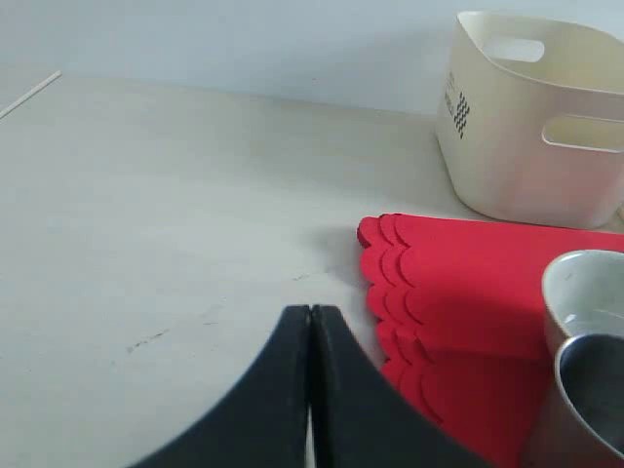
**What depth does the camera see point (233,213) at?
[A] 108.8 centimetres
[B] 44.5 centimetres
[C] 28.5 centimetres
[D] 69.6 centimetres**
[B] 44.5 centimetres

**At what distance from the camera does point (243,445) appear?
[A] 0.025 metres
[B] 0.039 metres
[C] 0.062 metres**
[C] 0.062 metres

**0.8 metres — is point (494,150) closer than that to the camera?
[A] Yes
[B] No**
[A] Yes

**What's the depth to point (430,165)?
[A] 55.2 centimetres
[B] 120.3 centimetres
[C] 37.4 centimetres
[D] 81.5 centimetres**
[A] 55.2 centimetres

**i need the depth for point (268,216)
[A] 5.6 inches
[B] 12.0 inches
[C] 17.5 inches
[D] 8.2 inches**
[C] 17.5 inches

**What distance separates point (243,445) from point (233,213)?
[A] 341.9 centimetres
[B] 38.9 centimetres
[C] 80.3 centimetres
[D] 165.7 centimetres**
[B] 38.9 centimetres

